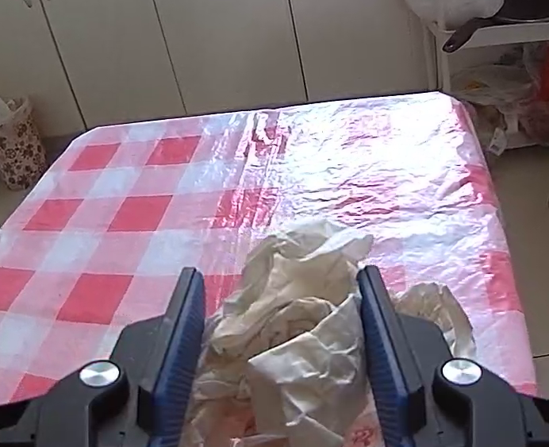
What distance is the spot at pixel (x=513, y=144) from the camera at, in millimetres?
1058 millimetres

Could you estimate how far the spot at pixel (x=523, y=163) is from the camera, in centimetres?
106.0 centimetres

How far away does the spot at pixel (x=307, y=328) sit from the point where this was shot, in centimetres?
11.6 centimetres

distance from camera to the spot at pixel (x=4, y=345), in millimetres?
353 millimetres

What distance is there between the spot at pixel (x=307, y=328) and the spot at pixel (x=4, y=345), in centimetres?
34.0 centimetres

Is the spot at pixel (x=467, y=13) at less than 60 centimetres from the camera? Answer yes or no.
no

